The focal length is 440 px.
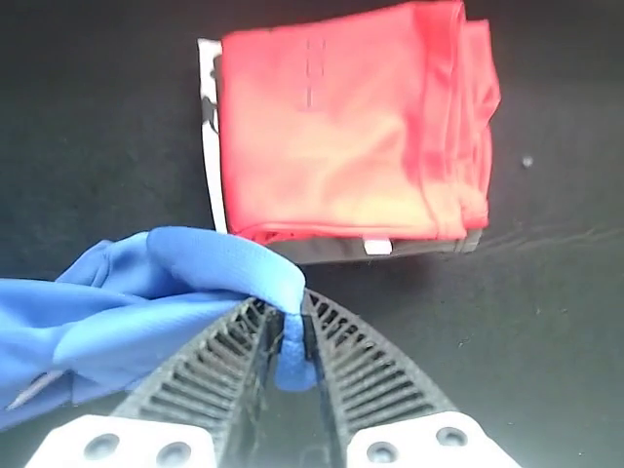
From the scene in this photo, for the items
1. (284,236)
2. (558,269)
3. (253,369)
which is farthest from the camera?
(558,269)

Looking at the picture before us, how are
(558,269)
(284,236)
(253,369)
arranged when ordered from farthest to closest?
(558,269), (284,236), (253,369)

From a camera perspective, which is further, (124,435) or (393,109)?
(393,109)

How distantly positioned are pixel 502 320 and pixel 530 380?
0.048 meters

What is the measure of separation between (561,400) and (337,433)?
1.065ft

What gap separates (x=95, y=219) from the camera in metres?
0.302

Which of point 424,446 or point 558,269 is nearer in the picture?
point 424,446

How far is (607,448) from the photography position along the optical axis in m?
0.329

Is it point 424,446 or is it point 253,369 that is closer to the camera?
point 424,446

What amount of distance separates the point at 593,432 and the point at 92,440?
376 millimetres

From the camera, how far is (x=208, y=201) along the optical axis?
0.319 metres

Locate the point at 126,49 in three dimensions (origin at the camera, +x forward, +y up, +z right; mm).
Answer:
(334, 134, -136)

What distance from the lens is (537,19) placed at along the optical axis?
0.409 m

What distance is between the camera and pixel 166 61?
1.108 feet

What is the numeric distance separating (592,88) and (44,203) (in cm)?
46.0

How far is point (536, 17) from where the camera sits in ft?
1.343

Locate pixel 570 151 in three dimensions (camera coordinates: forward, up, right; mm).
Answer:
(382, 65, 226)

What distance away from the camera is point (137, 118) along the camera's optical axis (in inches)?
12.74

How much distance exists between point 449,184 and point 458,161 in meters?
0.018

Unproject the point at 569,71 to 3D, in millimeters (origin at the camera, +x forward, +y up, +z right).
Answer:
(401, 141, 237)

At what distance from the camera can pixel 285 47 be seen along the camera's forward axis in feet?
0.934

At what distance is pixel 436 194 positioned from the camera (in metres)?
0.275

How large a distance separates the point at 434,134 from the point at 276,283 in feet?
0.631
